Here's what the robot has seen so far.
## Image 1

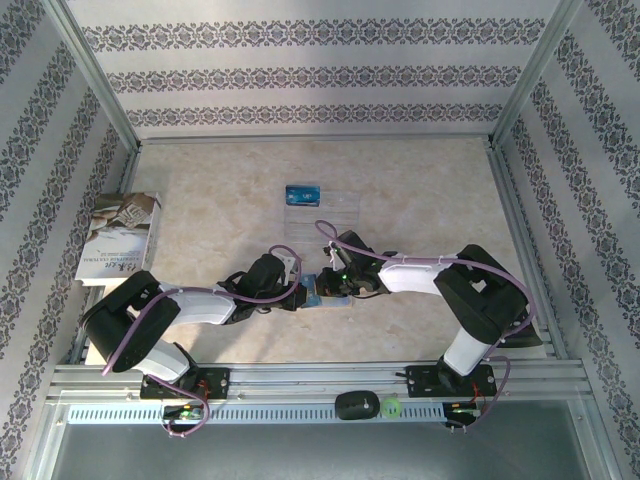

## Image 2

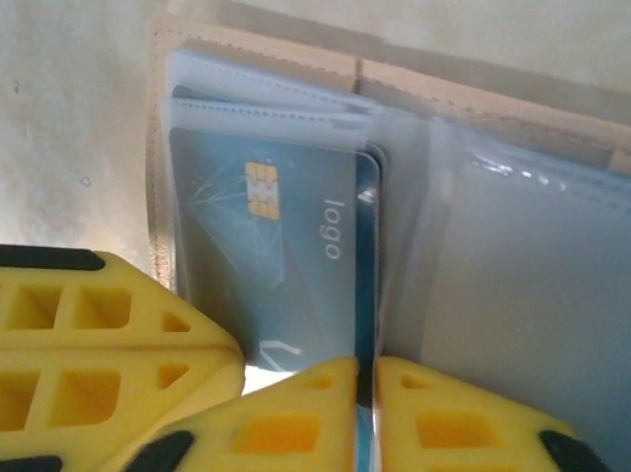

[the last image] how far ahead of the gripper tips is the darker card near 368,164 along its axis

Roughly 11 mm.

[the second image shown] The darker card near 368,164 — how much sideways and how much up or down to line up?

About 0 mm to the left and 41 mm up.

